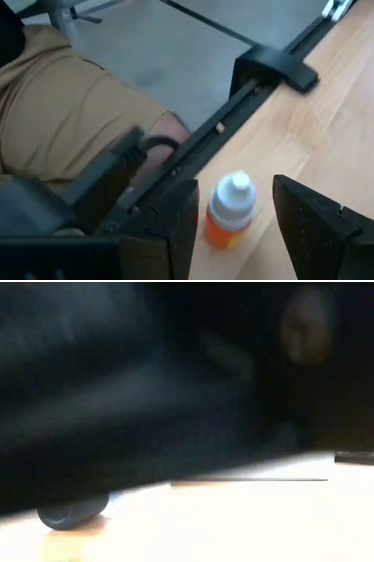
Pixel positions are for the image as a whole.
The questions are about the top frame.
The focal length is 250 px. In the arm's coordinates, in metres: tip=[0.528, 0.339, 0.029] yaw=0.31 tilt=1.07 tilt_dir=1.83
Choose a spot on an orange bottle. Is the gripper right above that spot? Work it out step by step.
Orange bottle: pixel (229, 210)
Where the gripper would land: (229, 208)
Gap right in the image ~ -0.006 m
Gap up in the image ~ -0.018 m
Image right, in the arm's axes = (cos(yaw), sin(yaw)) = (cos(0.31), sin(0.31)) = (0.952, 0.305)
Image up, in the arm's axes = (-sin(yaw), cos(yaw)) = (-0.305, 0.952)
Move = gap right * image right + gap up * image up = -0.006 * (0.952, 0.305) + (-0.018) * (-0.305, 0.952) = (0.000, -0.019) m
Goal = tip + move = (0.528, 0.339) + (0.000, -0.019) = (0.528, 0.320) m
Distance to move = sqrt(0.000**2 + (-0.019)**2) = 0.019 m
Lined up (within 0.02 m)? 0.019 < 0.02, so yes
